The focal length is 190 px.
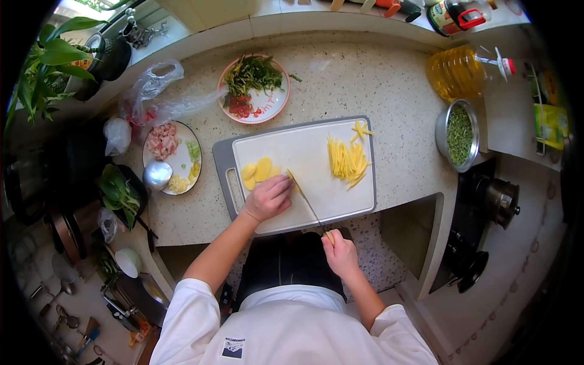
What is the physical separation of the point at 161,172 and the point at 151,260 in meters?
0.374

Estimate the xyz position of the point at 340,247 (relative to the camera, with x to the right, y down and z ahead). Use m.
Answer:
(0.115, 0.155, 0.421)

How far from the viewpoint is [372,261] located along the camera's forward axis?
1.584 metres

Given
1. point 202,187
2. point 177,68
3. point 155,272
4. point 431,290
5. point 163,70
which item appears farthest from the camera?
point 431,290

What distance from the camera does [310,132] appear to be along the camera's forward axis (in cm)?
47.3

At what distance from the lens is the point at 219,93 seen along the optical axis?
1.252ft

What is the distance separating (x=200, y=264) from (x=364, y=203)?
1.534 feet

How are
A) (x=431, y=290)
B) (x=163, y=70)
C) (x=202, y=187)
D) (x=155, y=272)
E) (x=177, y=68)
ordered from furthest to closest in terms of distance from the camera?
1. (x=431, y=290)
2. (x=155, y=272)
3. (x=202, y=187)
4. (x=163, y=70)
5. (x=177, y=68)

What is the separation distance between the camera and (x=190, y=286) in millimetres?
282

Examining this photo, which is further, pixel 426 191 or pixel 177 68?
pixel 426 191

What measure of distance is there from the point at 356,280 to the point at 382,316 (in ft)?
0.393

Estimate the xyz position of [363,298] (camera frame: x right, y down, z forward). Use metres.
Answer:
(0.176, 0.285, 0.373)

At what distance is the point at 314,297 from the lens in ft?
1.597

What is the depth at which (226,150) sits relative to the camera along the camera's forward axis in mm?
464

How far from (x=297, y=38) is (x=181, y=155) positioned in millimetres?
443

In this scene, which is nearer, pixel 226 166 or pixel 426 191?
pixel 226 166

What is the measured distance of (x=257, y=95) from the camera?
1.433 ft

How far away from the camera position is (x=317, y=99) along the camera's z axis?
0.459 metres

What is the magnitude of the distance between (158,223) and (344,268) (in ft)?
1.952

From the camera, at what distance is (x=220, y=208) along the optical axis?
512mm

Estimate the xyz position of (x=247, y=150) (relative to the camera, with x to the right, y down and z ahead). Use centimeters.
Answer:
(-11.4, -8.2, 46.9)

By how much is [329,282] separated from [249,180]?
1.364 ft

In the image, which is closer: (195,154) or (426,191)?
(195,154)
